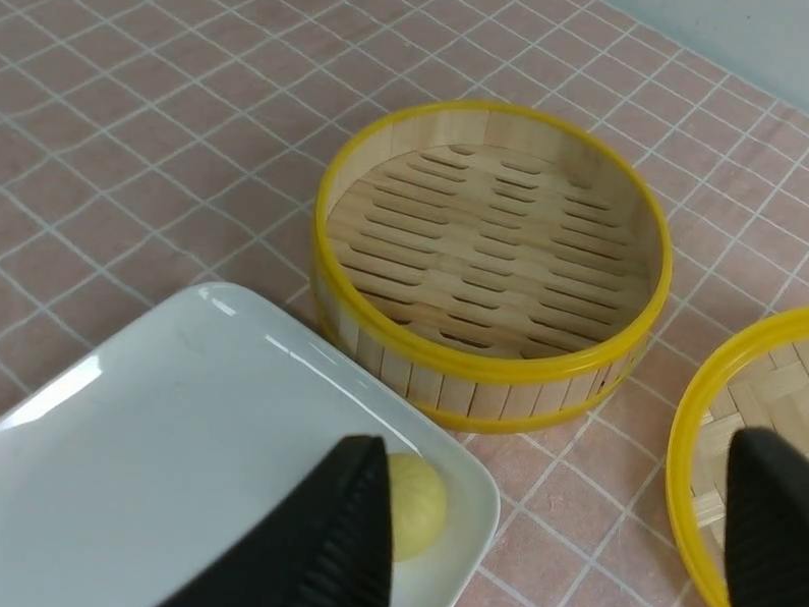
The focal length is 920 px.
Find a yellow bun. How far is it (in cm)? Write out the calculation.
Pixel: (415, 480)
Edge pixels: (416, 454), (421, 552)
Span in the image = sqrt((421 - 416)**2 + (552 - 454)**2) = 98 px
True span ~ 4.9 cm
Depth = focal length * true span / span in the image = 920 * 4.9 / 98 = 46.0 cm
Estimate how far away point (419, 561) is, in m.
0.484
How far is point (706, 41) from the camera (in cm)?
81.4
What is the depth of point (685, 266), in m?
0.659
